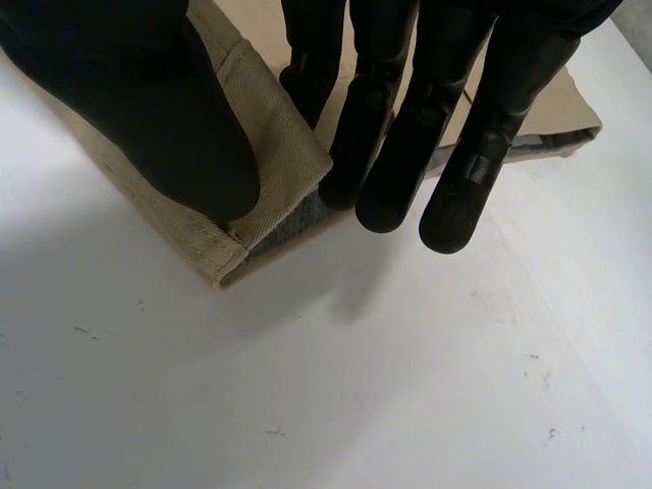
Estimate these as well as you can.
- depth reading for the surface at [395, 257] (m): 0.179
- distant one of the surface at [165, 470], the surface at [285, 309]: surface at [285, 309]
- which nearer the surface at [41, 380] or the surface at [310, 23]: surface at [41, 380]
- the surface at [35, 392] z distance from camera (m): 0.103
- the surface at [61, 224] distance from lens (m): 0.121
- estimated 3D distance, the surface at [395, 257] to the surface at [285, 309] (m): 0.060
